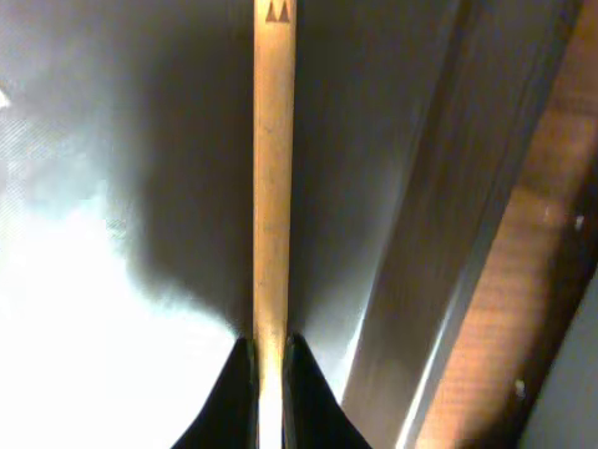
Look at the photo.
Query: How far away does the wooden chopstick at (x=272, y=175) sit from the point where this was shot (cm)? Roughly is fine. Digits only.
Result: 9
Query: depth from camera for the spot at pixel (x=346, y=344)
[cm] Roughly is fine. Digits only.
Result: 11
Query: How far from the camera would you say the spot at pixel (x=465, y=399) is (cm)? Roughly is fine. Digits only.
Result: 12
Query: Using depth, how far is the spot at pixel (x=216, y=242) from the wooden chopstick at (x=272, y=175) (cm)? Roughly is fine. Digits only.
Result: 2
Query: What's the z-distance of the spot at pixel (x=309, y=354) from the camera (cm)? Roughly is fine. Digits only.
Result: 9
